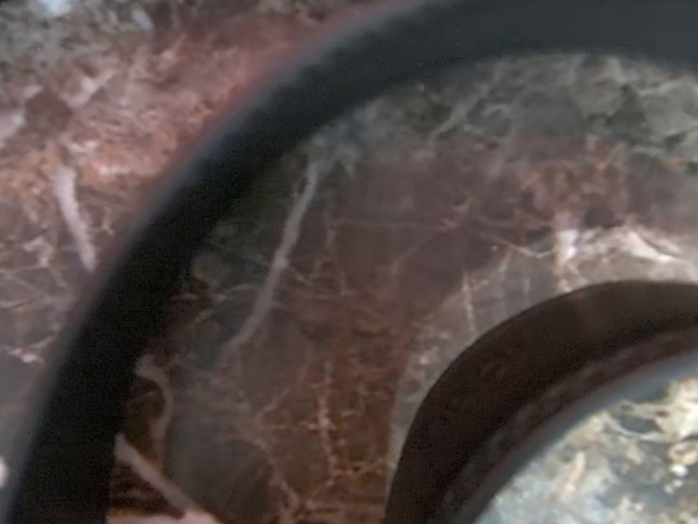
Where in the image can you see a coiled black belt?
(460, 35)

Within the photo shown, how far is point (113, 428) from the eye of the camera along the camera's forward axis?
9.6cm

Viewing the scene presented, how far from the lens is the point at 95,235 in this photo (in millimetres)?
97

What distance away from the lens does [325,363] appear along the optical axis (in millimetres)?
97

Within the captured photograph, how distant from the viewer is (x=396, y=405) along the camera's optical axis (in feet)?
0.32

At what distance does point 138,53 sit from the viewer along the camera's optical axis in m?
0.10

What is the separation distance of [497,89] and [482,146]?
10 millimetres

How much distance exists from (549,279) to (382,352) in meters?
0.03

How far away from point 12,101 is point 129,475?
0.06 meters

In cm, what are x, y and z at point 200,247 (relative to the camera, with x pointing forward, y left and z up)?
(9.8, 2.6, 0.2)

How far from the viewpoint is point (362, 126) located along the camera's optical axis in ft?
0.32

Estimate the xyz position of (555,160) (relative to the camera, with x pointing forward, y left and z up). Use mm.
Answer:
(99, -38, 17)

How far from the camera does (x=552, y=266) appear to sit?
0.324 feet

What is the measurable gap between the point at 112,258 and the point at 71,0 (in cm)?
4.2

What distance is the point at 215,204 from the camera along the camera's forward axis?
0.10 metres
